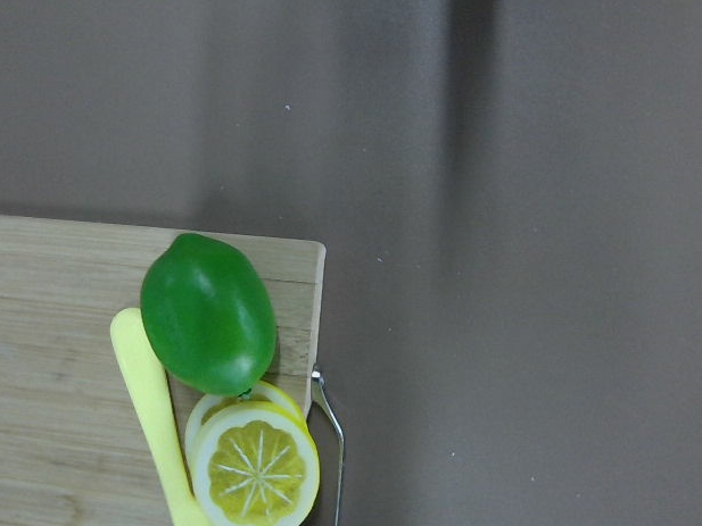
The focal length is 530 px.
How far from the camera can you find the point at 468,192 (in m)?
0.261

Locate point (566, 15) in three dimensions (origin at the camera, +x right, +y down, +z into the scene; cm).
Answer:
(10.6, -12.2, 25.8)

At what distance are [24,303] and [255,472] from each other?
0.144 metres

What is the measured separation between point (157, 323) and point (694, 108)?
26.5cm

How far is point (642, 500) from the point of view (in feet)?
0.823

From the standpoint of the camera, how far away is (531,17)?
260 millimetres

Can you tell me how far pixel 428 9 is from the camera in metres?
0.265

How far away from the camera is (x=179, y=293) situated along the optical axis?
212mm

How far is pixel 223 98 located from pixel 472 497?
238 mm

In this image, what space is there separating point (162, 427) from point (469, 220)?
177mm

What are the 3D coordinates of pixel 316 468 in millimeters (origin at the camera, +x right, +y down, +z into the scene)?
(-15, 92, 235)

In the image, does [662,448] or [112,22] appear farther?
[112,22]

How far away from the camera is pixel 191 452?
241mm

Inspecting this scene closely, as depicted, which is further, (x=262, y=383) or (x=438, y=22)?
(x=438, y=22)

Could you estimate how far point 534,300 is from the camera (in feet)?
0.844

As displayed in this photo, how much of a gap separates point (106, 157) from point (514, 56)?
0.712 ft

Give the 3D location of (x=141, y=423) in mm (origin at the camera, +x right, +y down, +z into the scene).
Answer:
(-99, 76, 248)

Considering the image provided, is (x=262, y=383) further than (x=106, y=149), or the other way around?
(x=106, y=149)

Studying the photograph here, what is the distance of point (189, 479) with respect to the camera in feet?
0.818

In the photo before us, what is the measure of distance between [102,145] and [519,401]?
25.2 centimetres

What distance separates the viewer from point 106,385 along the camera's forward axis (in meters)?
0.258
